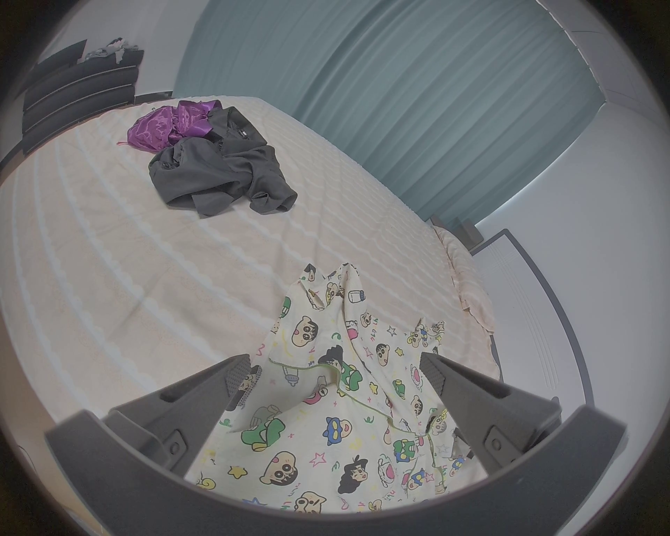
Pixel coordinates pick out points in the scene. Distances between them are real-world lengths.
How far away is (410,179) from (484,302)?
1.05m

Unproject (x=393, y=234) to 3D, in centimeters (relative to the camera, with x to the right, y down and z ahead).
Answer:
(23.4, -13.2, 69.1)

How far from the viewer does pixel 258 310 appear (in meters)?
0.25

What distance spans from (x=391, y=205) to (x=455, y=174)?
2.750ft

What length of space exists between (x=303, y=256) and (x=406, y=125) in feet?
4.38

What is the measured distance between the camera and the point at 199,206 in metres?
0.25

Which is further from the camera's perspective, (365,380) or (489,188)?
(489,188)

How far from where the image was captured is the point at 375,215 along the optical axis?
2.284 feet

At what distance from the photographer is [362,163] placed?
4.260ft

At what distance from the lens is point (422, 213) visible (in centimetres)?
149.9

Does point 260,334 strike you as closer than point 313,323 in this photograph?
Yes

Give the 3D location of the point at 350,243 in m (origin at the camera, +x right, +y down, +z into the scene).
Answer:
(0.043, -0.066, 0.481)

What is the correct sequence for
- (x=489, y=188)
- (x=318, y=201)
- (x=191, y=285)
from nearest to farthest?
(x=191, y=285) < (x=318, y=201) < (x=489, y=188)

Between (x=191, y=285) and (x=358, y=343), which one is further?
(x=358, y=343)

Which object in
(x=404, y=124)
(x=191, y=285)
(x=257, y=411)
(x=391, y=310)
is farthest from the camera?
(x=404, y=124)

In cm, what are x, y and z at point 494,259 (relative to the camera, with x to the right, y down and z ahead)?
(114.3, -5.8, 102.8)

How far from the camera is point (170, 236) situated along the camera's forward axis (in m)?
0.22

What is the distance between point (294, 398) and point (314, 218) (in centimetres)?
38.5

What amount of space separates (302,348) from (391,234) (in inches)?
22.09

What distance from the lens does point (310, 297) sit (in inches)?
12.22

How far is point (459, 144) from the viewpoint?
1.01 metres

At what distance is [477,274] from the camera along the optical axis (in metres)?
1.02

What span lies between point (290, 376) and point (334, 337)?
0.300 ft
